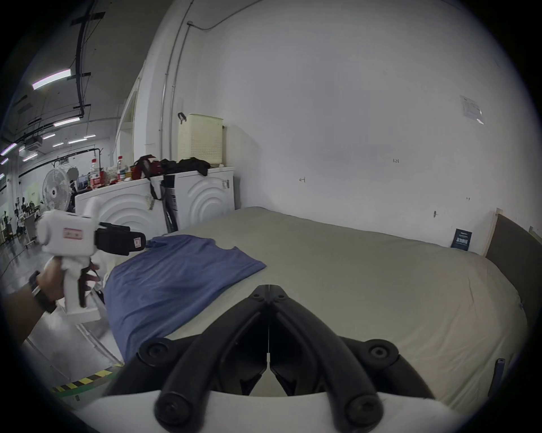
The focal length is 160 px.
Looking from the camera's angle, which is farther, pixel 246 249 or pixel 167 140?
pixel 167 140

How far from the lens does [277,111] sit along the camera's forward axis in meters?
1.091

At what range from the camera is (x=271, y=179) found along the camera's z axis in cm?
128.9

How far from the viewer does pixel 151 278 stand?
459 mm

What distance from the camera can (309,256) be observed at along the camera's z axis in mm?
634

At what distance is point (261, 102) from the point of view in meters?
1.140

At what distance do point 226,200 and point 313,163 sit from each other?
2.501ft

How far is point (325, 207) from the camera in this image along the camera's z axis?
109.6 cm

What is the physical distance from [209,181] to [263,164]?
465 mm

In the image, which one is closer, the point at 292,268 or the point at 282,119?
the point at 292,268

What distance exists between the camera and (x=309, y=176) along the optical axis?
1.107 meters

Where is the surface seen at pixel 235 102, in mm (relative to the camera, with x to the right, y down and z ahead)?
(-341, -1106, 1272)

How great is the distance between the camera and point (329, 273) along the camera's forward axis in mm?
527

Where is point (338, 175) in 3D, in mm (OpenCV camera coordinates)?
(450, -277, 990)

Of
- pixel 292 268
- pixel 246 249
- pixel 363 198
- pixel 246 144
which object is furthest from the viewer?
pixel 246 144

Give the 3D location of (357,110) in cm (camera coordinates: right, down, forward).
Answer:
(56.2, -69.3, 79.0)

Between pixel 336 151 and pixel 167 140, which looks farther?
pixel 167 140

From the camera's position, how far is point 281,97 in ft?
3.407

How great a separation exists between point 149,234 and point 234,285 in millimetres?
709

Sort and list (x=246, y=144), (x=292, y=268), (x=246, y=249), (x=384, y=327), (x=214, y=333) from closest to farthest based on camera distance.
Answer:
1. (x=214, y=333)
2. (x=384, y=327)
3. (x=292, y=268)
4. (x=246, y=249)
5. (x=246, y=144)

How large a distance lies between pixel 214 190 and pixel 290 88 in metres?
1.009

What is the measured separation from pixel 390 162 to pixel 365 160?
0.542 feet

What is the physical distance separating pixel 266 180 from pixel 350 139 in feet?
2.378
